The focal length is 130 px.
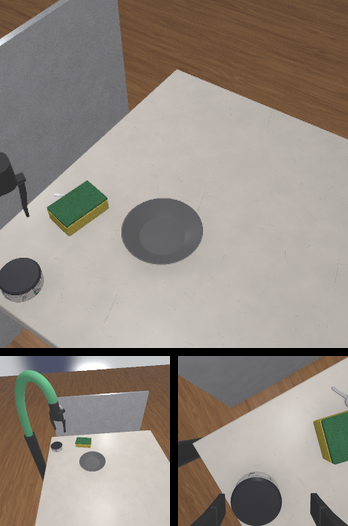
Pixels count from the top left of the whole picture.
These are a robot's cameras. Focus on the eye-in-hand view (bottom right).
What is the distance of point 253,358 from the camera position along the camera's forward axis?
0.494m

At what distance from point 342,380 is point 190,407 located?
1.034 m

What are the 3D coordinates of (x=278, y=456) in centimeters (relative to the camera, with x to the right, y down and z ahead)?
(2.9, 2.8, 24.3)

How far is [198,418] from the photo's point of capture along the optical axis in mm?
1002

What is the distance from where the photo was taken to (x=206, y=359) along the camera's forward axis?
373 millimetres

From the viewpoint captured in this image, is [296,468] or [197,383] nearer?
[296,468]

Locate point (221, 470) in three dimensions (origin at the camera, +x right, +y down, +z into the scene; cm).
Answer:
(-7.6, 5.4, 24.6)

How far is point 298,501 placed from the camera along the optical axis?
25.2 cm

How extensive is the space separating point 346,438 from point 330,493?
0.377 ft

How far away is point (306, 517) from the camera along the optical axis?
25.5 centimetres

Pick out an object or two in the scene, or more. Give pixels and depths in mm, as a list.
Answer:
- key (341, 394): 230 mm
- can (256, 499): 215 mm

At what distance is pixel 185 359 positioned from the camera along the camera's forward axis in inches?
13.25

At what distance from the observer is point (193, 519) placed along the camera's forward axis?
1082 mm

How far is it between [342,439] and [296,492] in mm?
125

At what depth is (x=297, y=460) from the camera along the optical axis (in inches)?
9.61

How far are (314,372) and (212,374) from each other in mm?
796

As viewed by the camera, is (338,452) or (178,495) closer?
(338,452)

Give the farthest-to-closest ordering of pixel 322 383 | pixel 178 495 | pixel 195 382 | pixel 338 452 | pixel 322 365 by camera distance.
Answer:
1. pixel 178 495
2. pixel 322 365
3. pixel 195 382
4. pixel 322 383
5. pixel 338 452
